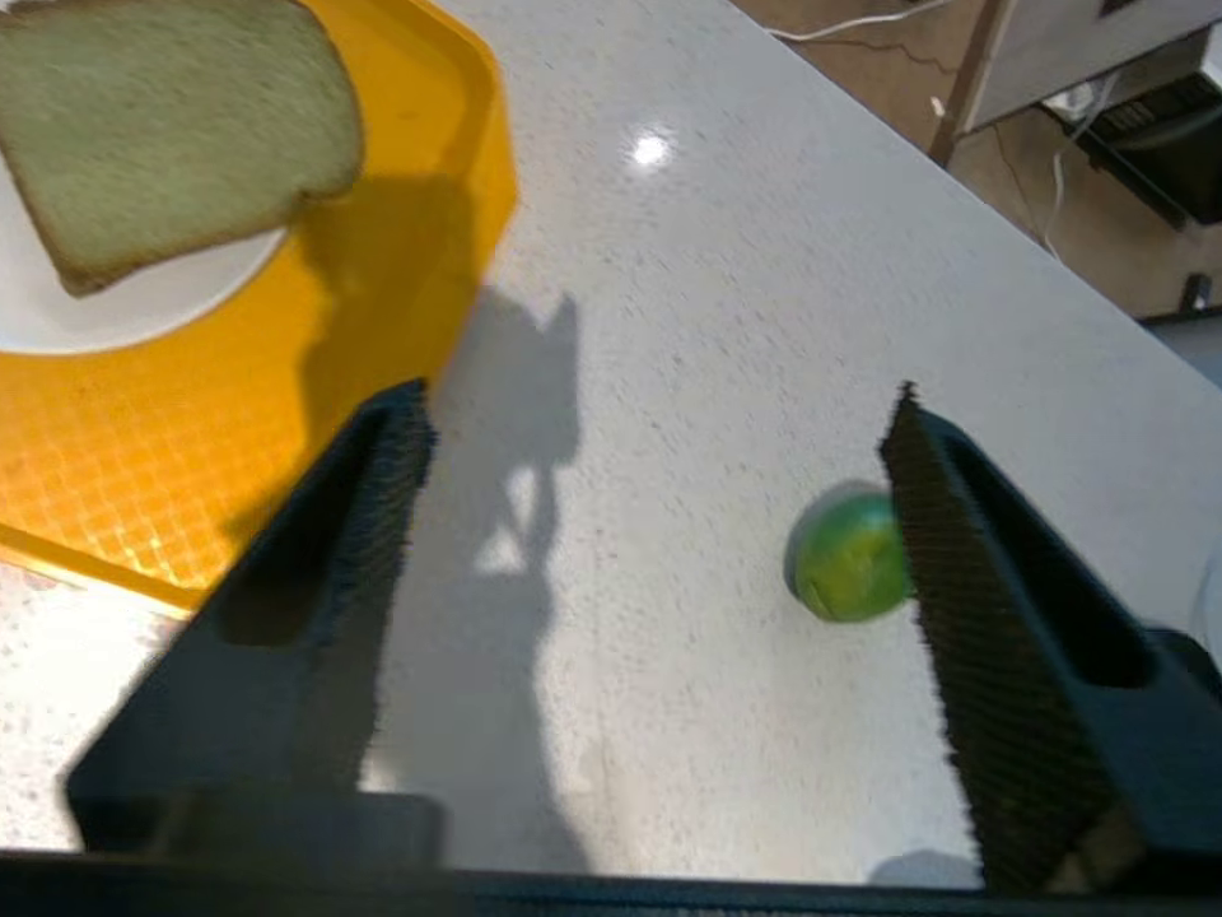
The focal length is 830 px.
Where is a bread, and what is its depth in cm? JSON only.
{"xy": [172, 112], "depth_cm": 32.4}
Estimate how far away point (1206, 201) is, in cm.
181.7
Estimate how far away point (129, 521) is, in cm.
34.8
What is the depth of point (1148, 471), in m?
0.617
